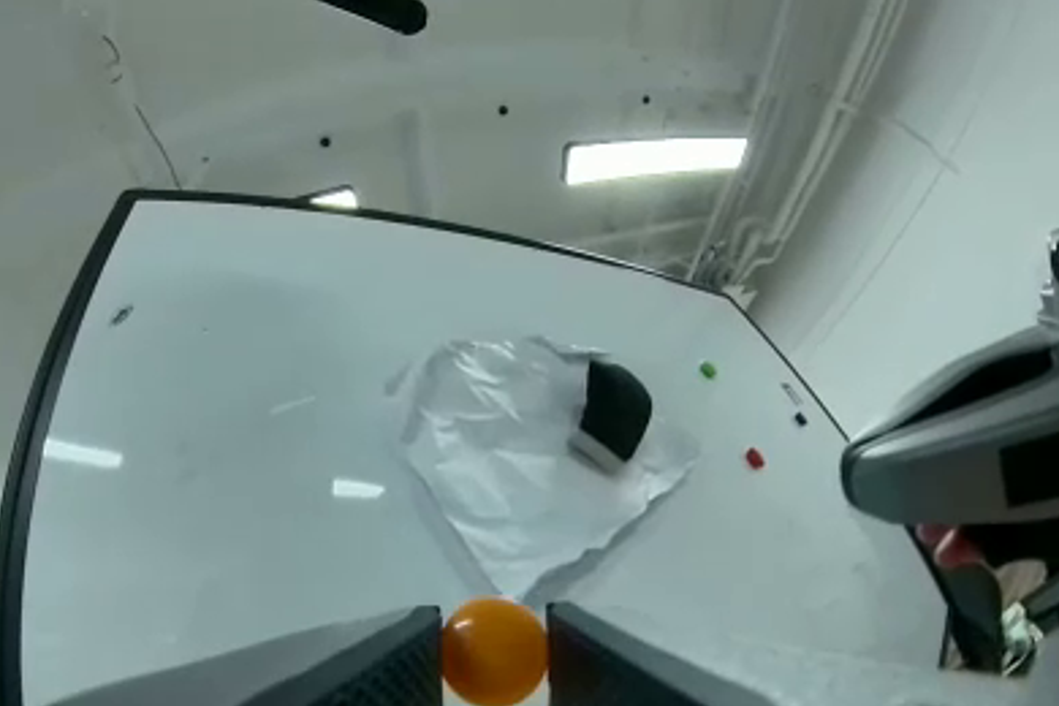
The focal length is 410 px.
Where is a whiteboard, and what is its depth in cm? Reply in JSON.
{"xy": [253, 424], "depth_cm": 24.8}
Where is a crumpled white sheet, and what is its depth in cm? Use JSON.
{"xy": [495, 454], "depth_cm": 30.2}
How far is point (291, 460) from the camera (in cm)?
24.4
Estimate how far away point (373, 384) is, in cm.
31.0
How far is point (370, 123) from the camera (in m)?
2.03
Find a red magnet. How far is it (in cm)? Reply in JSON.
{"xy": [756, 460], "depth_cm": 46.2}
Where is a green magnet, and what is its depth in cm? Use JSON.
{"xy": [710, 370], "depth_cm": 57.1}
